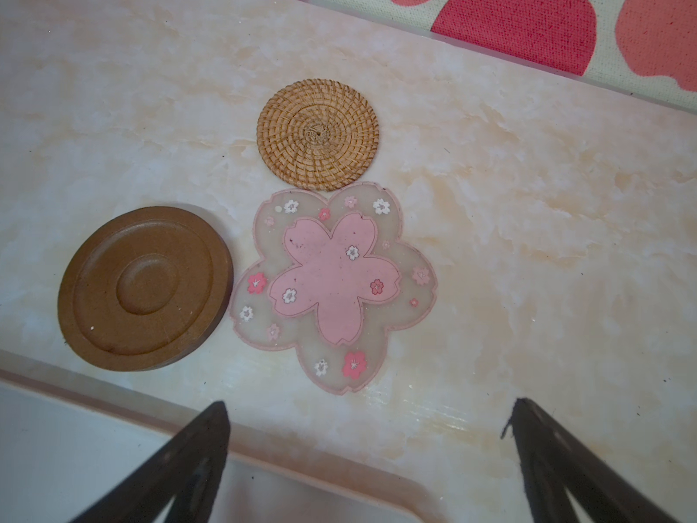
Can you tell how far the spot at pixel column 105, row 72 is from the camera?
28.1 cm
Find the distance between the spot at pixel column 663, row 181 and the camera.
26.2 cm
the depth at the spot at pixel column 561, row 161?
26.6 cm
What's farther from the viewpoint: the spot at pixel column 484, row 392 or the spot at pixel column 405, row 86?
the spot at pixel column 405, row 86
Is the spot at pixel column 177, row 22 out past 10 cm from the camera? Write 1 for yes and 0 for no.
1
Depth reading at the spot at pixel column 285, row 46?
29.9 cm
